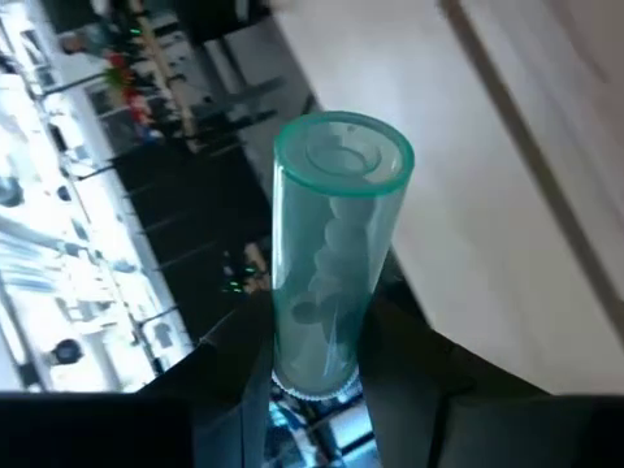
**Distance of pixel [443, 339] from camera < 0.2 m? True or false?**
True.

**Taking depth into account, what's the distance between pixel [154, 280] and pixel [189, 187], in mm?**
Somewhere around 888 mm.

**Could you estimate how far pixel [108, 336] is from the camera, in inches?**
The depth is 139.5 in.

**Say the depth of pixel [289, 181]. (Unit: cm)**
I'd estimate 7.2 cm.

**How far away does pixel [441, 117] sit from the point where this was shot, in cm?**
25.8 cm, roughly.

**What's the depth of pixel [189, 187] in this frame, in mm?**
Pixel [189, 187] sits about 3731 mm away.

